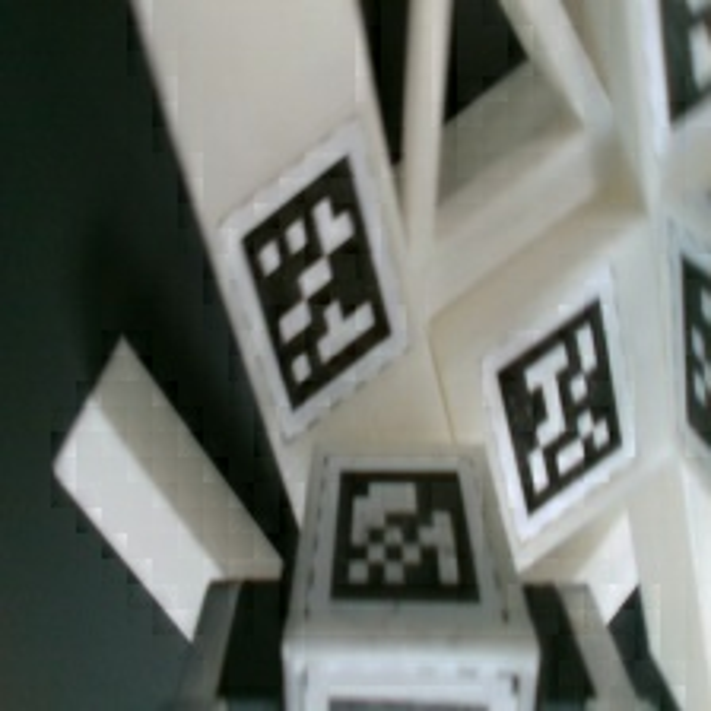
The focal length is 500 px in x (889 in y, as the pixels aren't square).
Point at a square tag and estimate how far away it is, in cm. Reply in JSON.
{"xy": [315, 271], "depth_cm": 8.3}
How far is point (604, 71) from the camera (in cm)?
8.7
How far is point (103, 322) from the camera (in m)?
0.187
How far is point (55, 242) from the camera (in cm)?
17.9
